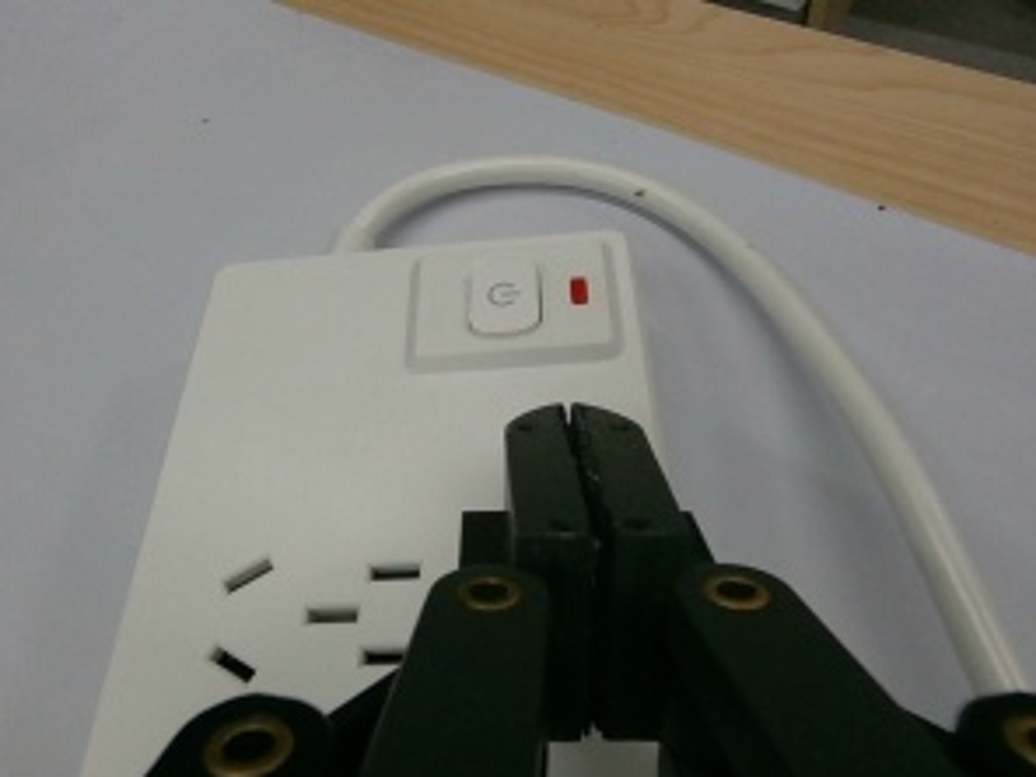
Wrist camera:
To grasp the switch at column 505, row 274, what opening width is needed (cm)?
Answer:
1.3 cm
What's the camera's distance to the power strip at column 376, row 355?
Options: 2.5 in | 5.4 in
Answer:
5.4 in
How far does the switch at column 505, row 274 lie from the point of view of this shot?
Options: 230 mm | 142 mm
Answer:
142 mm
